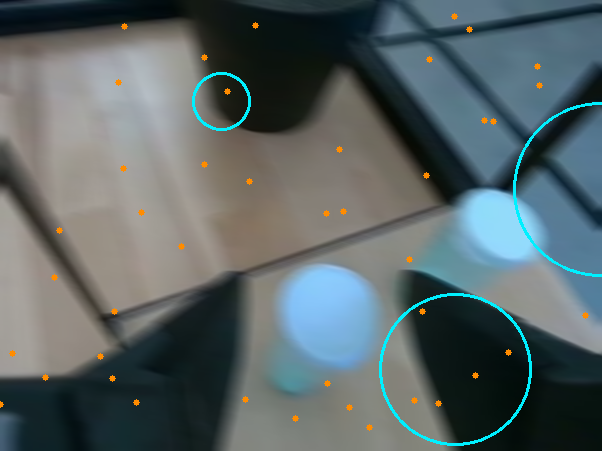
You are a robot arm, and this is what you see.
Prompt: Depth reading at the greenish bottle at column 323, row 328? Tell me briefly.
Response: Maybe 4.2 inches.

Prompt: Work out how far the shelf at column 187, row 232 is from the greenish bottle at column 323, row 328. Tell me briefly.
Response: Roughly 5.8 inches in a straight line.

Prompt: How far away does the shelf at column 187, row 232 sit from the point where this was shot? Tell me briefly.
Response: Around 9.1 inches.

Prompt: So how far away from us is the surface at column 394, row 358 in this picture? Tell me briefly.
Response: I'd estimate 6.6 inches.

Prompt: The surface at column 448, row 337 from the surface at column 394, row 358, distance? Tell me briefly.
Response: 3.4 inches

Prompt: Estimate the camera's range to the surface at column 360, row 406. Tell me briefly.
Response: I'd say 6.1 inches.

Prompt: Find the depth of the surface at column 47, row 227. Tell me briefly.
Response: I'd say 4.1 inches.

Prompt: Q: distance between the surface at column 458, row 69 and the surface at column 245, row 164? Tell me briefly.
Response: Straight line: 72.1 inches.

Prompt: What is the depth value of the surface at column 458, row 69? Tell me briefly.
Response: It's roughly 71.2 inches from the lens.

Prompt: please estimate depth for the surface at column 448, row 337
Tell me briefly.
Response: Somewhere near 3.4 inches.

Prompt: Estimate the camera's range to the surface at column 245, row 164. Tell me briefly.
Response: About 10.4 inches.

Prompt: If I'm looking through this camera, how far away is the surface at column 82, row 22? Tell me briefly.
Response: The camera is 12.0 inches from the surface at column 82, row 22.

